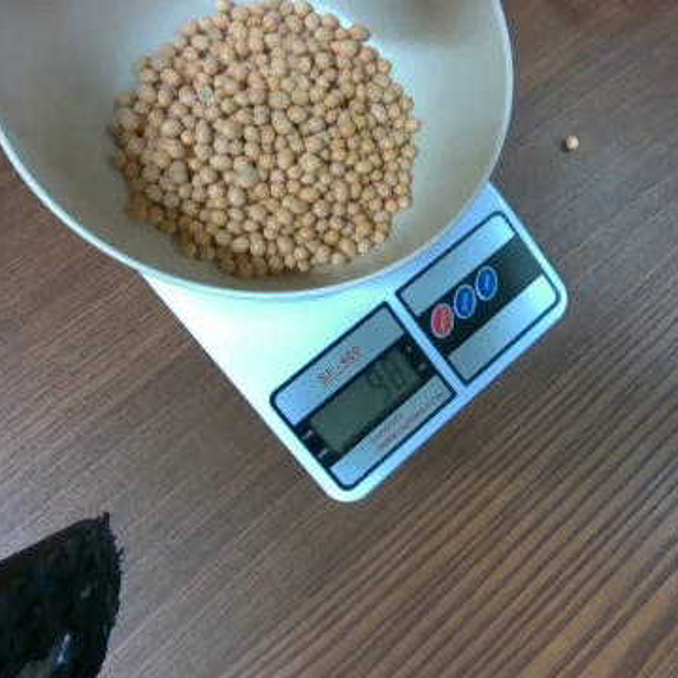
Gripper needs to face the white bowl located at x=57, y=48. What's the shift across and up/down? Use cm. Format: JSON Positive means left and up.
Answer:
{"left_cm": 12.2, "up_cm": 7.1}
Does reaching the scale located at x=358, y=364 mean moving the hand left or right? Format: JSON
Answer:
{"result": "left"}
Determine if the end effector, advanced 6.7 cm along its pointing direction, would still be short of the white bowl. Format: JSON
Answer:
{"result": true}
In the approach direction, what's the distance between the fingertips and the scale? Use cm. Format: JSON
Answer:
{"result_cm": 16.8}
